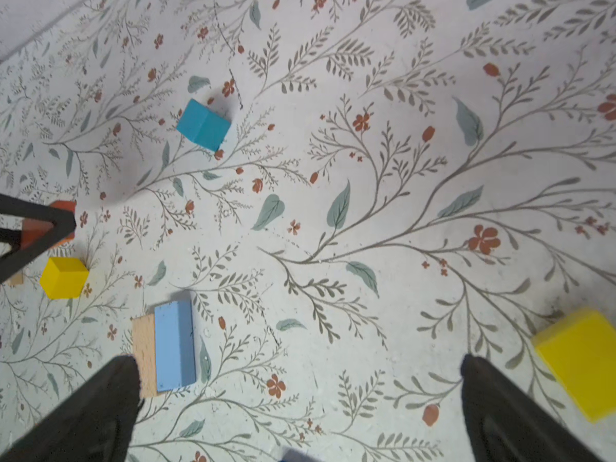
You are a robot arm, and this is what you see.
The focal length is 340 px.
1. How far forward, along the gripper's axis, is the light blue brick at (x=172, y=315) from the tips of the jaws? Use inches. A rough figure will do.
6 inches
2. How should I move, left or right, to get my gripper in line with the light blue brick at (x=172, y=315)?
left
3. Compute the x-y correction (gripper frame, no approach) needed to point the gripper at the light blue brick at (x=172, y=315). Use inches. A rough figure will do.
4 inches to the left; 5 inches down
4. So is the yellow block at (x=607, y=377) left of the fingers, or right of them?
right
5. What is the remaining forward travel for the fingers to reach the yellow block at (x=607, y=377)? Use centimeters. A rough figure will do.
3 centimeters
